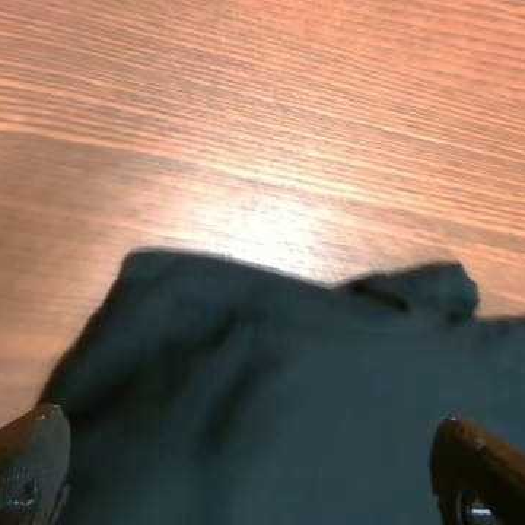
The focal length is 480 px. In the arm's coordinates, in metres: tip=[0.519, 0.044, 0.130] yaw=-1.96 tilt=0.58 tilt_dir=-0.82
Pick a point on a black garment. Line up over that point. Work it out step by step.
Black garment: pixel (257, 388)
Going straight down, the gripper lands at: (176, 351)
Error right in the image ~ 0.040 m
Error up in the image ~ -0.019 m
Image right, in the arm's axes = (cos(yaw), sin(yaw)) = (cos(-1.96), sin(-1.96)) = (-0.379, -0.925)
Image up, in the arm's axes = (-sin(yaw), cos(yaw)) = (0.925, -0.379)
Move = error right * image right + error up * image up = 0.040 * (-0.379, -0.925) + (-0.019) * (0.925, -0.379) = (-0.033, -0.030) m
Target = tip + move = (0.519, 0.044) + (-0.033, -0.030) = (0.486, 0.014) m
Distance to move = sqrt((-0.033)**2 + (-0.030)**2) = 0.045 m
Lined up before moving (within 0.02 m)? 0.045 >= 0.02, so no
